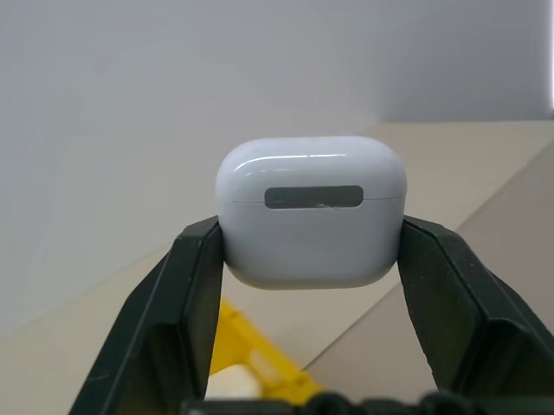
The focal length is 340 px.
Is the point at 515,77 nearer the camera than the white case near 309,212 is?
a: Yes
b: No
Answer: b
is the point at 417,281 further away than 4 cm from cam
a: Yes
b: No
Answer: a
is the camera less than 20 cm away from the point at 383,238
a: Yes
b: No
Answer: a
How far is the point at 339,251 from where the picture was taken?
a: 8.9 cm
b: 4.5 cm
Answer: a
Check: the point at 410,294 nearer than 3 cm to camera?
a: No
b: Yes
Answer: a
